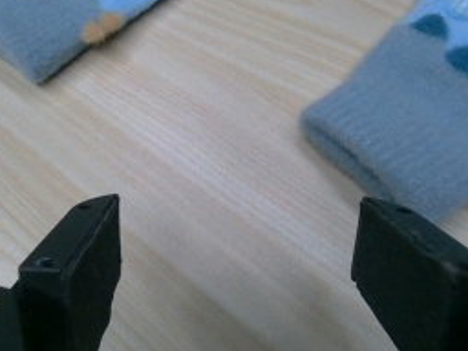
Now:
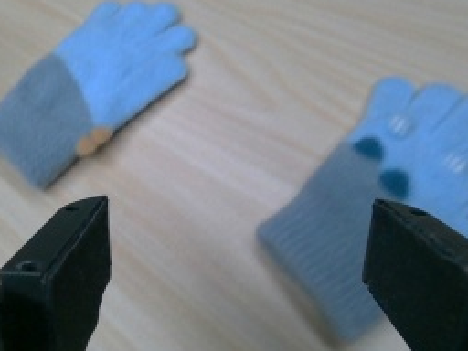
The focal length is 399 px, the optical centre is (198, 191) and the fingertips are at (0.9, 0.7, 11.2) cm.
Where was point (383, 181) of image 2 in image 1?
[450, 60]
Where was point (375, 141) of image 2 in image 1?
[438, 18]
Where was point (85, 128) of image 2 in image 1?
[92, 14]
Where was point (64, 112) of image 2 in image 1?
out of view
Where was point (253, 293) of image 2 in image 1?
[298, 188]
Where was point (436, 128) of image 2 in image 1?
out of view
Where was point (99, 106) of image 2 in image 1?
out of view
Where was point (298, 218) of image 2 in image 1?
[355, 96]
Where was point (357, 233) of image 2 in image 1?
[424, 113]
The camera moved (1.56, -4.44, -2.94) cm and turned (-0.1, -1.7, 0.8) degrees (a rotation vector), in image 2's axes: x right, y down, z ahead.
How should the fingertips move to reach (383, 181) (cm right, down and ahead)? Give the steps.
In image 1: (450, 60)
Lens distortion: small
Corrected for the turn = (450, 60) rotated by (0.1, 1.7, -0.8) degrees = (465, 53)
Parallax in y = 53 − 181 = -128 px
Pixels from centre = 53 − 191 = -138 px
Depth = (focal length × move down − pixels from centre × move ahead) / parallax = (399 × (-4.44) − (-138) × (-2.94)) / (-128) = (-1771.56 − 405.72) / (-128) = -2177.28 / (-128) = 17.0 cm
Right of the camera = (x − centre x) × depth / focal length = (383 − 198) × 17.0 / 399 = 7.9 cm
Down from the camera = (y − centre y) × depth / focal length = (181 − 191) × 17.0 / 399 = -0.4 cm
From the fingertips = (right, down, depth) − fingertips = (7.9, -0.4, 17.0) − (0.9, 0.7, 11.2) = (7.0, -1.1, 5.8) cm
Between the fingers? no
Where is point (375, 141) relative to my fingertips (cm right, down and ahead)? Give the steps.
In image 1: (438, 18)
Lens distortion: small
Corrected for the turn = (438, 18) rotated by (0.1, 1.7, -0.8) degrees = (452, 10)
Parallax in y = 10 − 141 = -131 px
Pixels from centre = 10 − 191 = -181 px
Depth = (focal length × move down − pixels from centre × move ahead) / parallax = (399 × (-4.44) − (-181) × (-2.94)) / (-131) = (-1771.56 − 532.14) / (-131) = -2303.7 / (-131) = 17.6 cm
Right of the camera = (x − centre x) × depth / focal length = (375 − 198) × 17.6 / 399 = 7.8 cm
Down from the camera = (y − centre y) × depth / focal length = (141 − 191) × 17.6 / 399 = -2.2 cm
From the fingertips = (right, down, depth) − fingertips = (7.8, -2.2, 17.6) − (0.9, 0.7, 11.2) = (6.9, -2.9, 6.4) cm
Between the fingers? no
